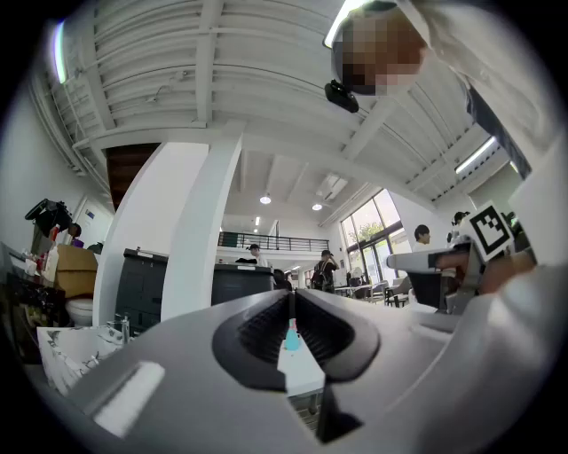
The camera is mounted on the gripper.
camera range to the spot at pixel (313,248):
7150 mm
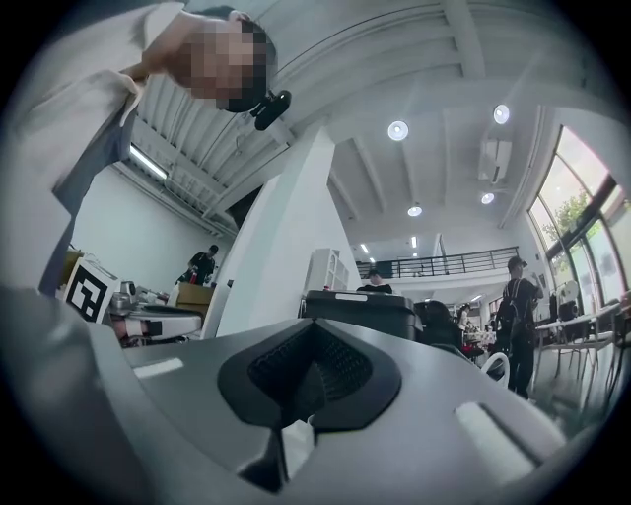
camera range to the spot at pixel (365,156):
4429 mm
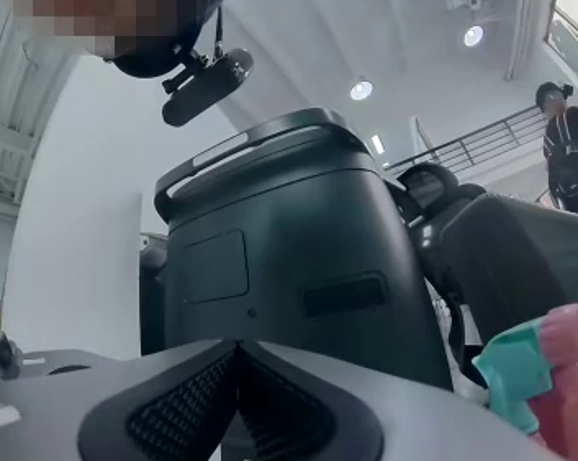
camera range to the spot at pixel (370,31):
4485 mm
